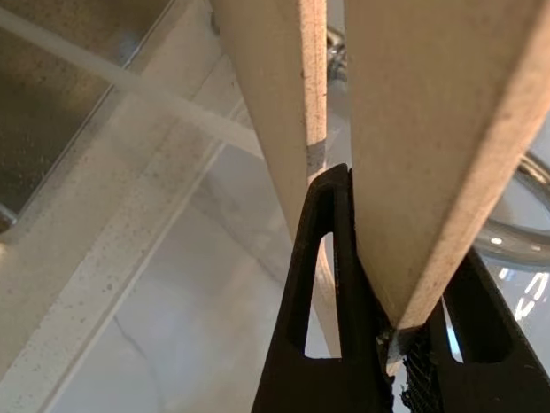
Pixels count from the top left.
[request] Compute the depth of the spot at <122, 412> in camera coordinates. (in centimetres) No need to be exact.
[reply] That's 49 cm.
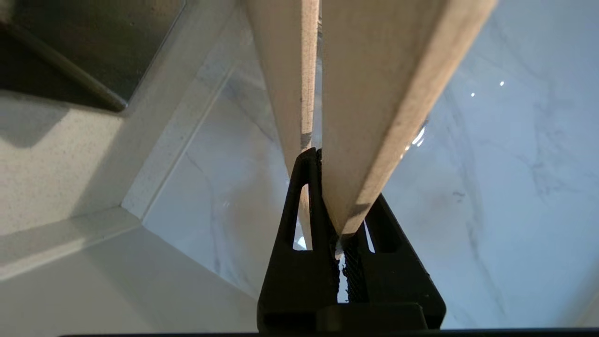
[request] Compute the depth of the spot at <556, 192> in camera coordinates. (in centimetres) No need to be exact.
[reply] That's 47 cm.
